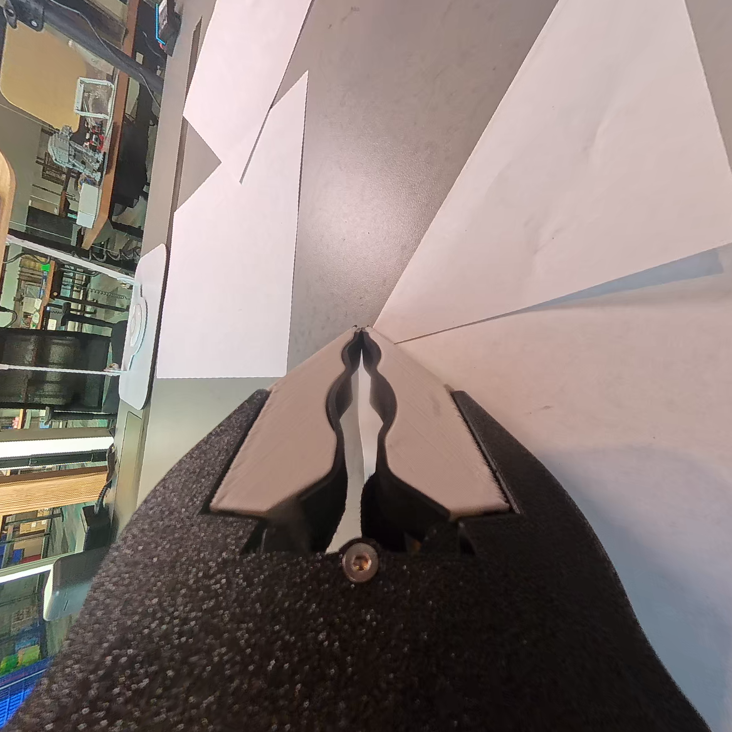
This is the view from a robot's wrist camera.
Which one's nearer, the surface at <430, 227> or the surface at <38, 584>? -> the surface at <430, 227>
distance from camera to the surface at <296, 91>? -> approx. 22.8 centimeters
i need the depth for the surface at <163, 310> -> approx. 39.5 centimeters
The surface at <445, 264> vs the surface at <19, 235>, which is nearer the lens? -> the surface at <445, 264>
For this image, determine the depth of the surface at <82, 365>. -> approx. 184.8 centimeters
